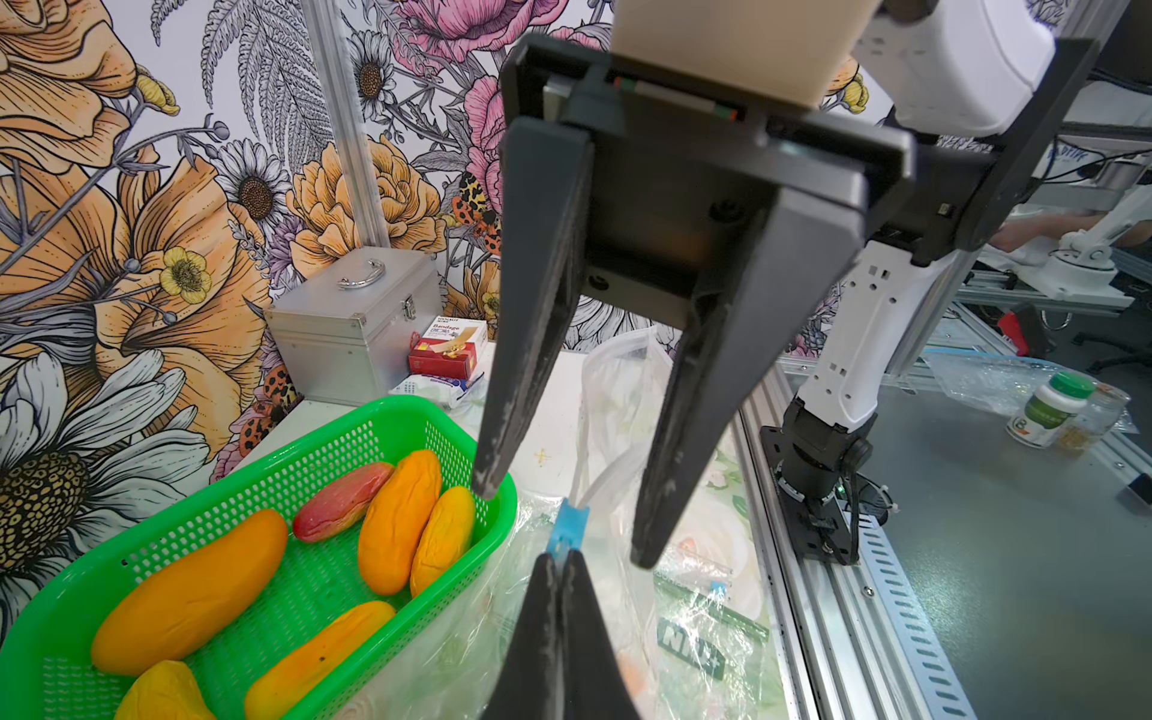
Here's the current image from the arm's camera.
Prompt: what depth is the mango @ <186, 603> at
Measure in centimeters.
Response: 36.9

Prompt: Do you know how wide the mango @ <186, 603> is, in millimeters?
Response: 75

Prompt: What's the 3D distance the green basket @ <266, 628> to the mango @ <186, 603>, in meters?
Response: 0.075

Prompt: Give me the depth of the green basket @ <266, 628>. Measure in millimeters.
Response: 408

